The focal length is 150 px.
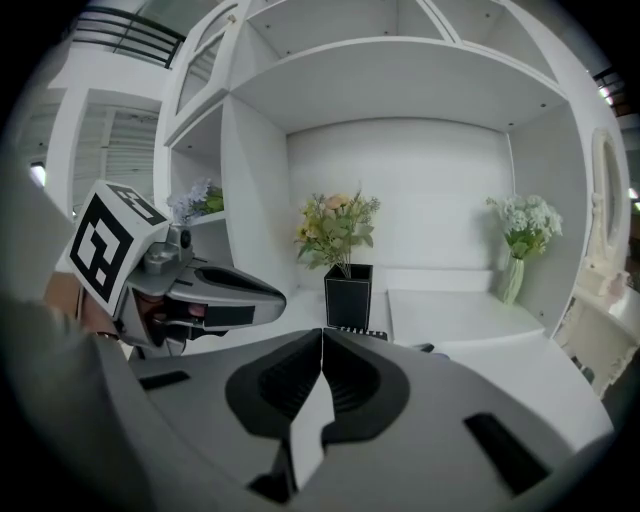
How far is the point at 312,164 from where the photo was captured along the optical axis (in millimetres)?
406

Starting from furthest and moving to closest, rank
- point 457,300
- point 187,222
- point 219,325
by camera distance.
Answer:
point 457,300 > point 187,222 > point 219,325

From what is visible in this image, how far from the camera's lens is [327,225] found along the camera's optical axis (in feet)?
1.07

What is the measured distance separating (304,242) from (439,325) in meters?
0.37

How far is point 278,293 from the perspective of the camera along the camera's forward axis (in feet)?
0.50

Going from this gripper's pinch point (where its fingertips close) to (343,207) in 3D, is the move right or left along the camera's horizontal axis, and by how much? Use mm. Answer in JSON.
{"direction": "right", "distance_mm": 57}

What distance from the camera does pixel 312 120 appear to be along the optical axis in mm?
331

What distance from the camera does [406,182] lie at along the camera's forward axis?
1.138ft

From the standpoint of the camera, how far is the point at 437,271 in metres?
0.37

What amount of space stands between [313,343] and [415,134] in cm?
50.6

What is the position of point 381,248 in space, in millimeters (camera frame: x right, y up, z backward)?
(165, 23, -411)

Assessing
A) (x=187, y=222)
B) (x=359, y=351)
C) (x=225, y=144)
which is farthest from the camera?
(x=187, y=222)

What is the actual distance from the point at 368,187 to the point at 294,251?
289 mm

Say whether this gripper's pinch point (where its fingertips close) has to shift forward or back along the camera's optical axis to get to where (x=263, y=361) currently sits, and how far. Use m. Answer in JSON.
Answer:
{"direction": "back", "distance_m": 0.050}

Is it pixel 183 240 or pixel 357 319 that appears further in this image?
pixel 357 319

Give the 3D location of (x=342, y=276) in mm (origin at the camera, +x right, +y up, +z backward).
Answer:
(44, -45, -335)

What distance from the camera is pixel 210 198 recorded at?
0.31m

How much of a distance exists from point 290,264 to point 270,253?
10.0 centimetres

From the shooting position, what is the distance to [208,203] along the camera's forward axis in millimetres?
305

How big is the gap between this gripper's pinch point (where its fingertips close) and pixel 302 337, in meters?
0.02

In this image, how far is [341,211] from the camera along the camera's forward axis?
35.4 cm

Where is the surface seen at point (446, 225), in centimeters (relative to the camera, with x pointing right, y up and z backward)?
(33.7, 8.5, -34.1)

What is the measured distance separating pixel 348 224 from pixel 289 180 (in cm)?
25.2

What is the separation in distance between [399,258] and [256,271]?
1.234 ft

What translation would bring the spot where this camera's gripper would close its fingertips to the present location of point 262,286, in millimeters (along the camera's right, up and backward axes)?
(-56, 22, -44)

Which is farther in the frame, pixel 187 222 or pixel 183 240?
pixel 187 222
